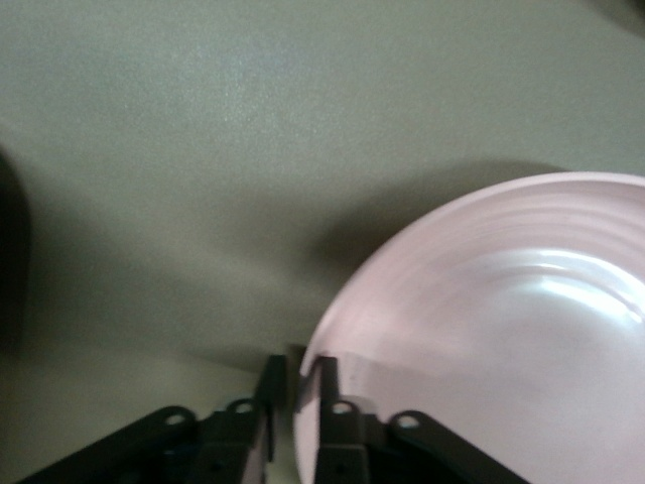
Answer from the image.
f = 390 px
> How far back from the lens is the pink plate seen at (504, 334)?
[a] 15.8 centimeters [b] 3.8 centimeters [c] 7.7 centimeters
[a]
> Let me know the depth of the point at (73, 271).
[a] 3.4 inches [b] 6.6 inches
[b]
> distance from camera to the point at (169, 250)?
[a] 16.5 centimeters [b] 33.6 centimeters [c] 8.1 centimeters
[a]
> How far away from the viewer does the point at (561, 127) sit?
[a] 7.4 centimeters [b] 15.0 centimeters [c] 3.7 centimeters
[b]
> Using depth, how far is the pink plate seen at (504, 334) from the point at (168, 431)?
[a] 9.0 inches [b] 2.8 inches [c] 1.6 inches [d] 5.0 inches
[d]
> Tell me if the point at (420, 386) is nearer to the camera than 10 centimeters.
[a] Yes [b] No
[b]
